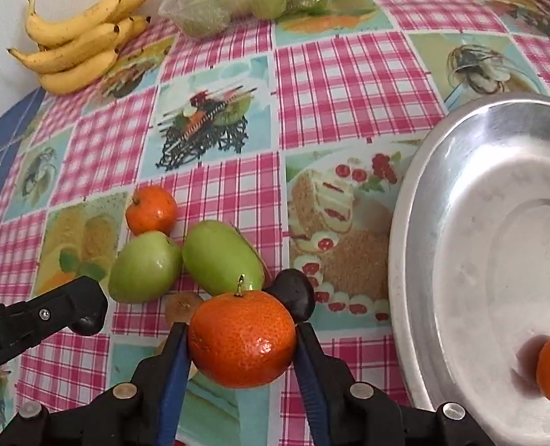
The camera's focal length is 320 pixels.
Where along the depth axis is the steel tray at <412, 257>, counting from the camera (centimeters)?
13.8 cm.

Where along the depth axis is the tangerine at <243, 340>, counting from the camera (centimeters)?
10.0 cm.

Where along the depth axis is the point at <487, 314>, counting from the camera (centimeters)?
13.8 cm.

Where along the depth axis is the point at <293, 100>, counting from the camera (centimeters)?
23.6 cm.

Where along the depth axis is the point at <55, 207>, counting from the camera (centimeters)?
27.0 cm.

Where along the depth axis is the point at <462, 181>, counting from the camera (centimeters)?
16.6 cm.

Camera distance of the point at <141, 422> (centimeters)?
6.1 cm.

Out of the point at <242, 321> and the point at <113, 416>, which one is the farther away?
The point at <242, 321>.

